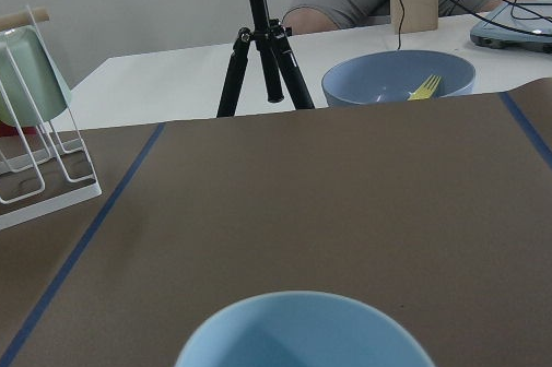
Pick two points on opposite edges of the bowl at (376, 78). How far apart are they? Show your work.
Real size ~ 19.7 cm
Opposite edges: (321, 83), (475, 69)
Apparent size = sqrt((475 - 321)**2 + (83 - 69)**2) = 155 px
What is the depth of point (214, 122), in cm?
61.4
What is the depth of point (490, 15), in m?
1.029
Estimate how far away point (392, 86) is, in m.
0.743
